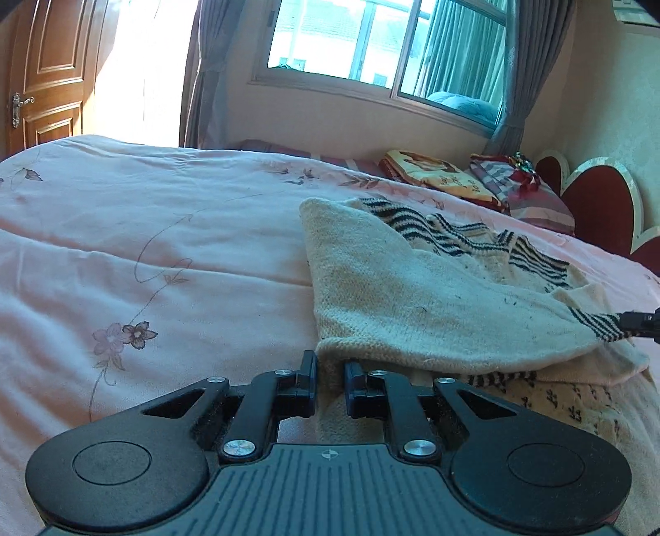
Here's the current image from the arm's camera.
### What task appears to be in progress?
Folding a knitted garment.

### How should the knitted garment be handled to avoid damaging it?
Gently, without stretching or snagging it.

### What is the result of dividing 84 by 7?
Twelve.

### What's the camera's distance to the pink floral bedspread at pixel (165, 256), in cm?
20.3 centimeters

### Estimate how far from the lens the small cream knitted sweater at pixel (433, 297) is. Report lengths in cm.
18.8 centimeters

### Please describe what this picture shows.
A black gripper holds the edge of a cream knitted garment with dark stripes on a bed with a pale pink embroidered cover, in a room with a window and a wooden door.

